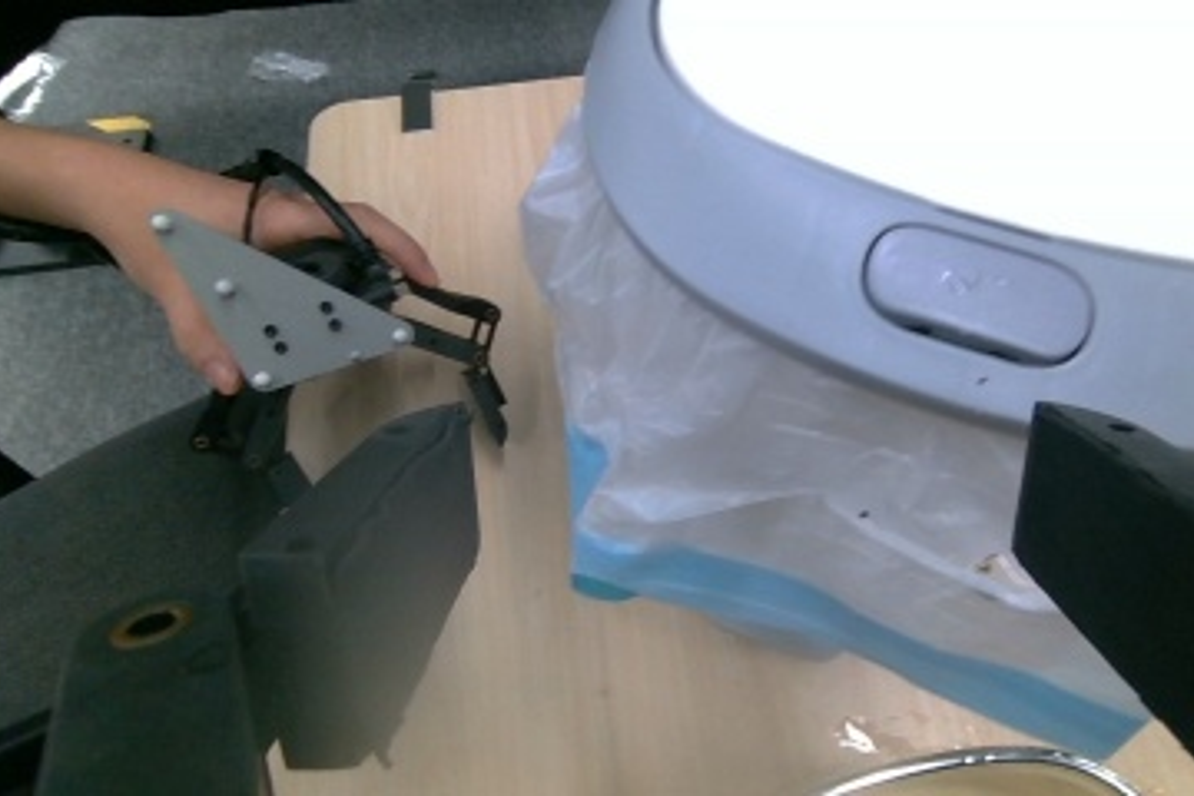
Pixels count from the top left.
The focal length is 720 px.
(1) What's the real length of the grey push button, longest dimension (cm)?
Solution: 4.1 cm
(2) What's the distance from my viewpoint to the grey push button (cm)?
Solution: 13.1 cm
